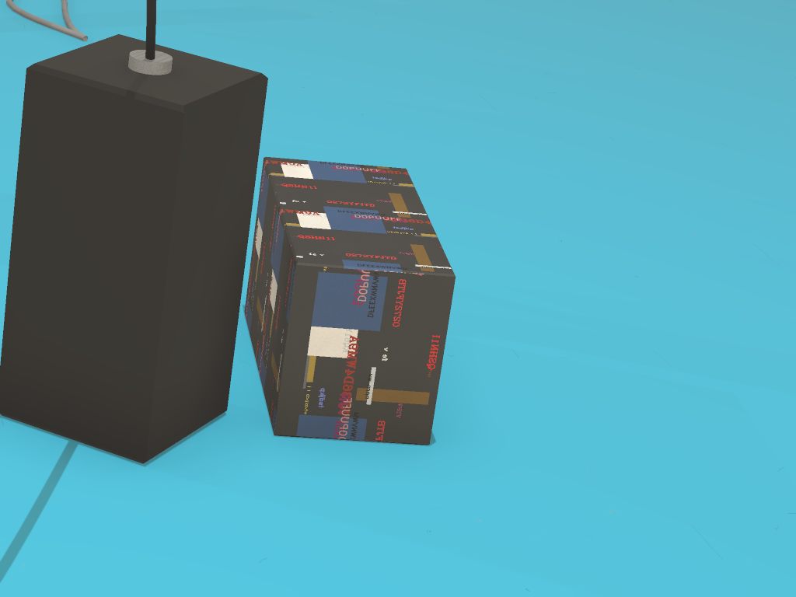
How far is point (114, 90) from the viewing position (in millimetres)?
962

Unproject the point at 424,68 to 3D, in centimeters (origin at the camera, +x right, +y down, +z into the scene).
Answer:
(1.6, -14.3, 158.8)

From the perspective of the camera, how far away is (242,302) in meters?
1.18

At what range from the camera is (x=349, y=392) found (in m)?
1.04

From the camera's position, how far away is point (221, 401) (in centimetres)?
105.2

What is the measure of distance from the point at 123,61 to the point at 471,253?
0.33 m

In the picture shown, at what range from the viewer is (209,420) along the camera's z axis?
3.432 ft

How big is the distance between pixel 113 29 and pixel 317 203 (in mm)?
519

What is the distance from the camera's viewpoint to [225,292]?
3.366ft

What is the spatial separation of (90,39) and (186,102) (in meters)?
0.61

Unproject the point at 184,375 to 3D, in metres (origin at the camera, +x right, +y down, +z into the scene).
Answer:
(-0.085, 0.030, 1.013)

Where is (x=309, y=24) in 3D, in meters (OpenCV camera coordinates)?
(-0.057, -0.177, 1.648)

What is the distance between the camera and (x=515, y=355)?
1.17 m

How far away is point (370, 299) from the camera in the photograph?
1030 mm

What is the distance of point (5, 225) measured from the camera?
48.49 inches

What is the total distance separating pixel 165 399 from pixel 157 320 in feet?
0.12

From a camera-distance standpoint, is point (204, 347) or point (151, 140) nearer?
point (151, 140)

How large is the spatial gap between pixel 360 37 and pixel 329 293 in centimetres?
63.1

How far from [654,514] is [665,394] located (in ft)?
0.42
